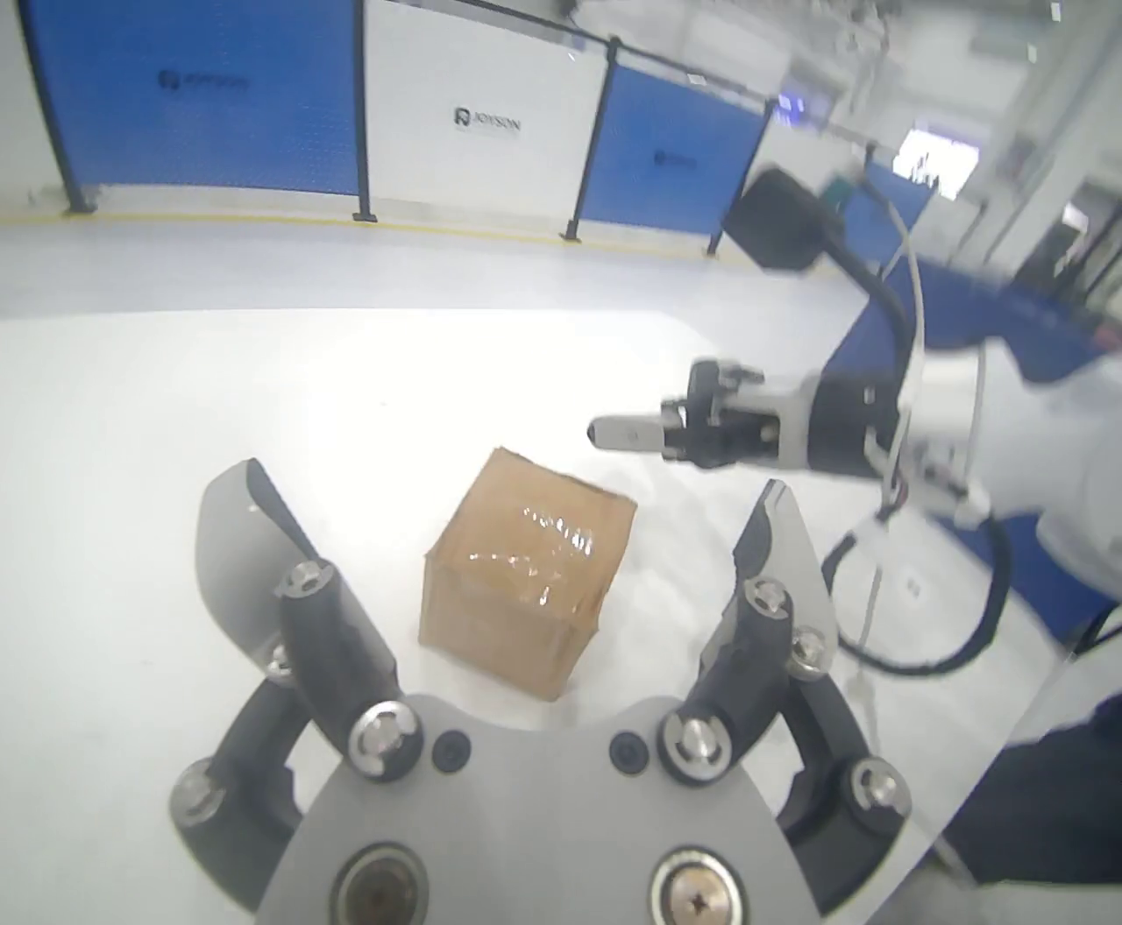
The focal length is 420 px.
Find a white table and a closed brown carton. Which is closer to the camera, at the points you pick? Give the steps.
White table: at (173, 395), depth ≈ 32.0 cm
Closed brown carton: at (516, 603), depth ≈ 16.6 cm
Comparison: 16.6 < 32.0
Closer: closed brown carton
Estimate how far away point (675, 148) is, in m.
2.948
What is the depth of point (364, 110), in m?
2.208
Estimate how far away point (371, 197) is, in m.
2.554
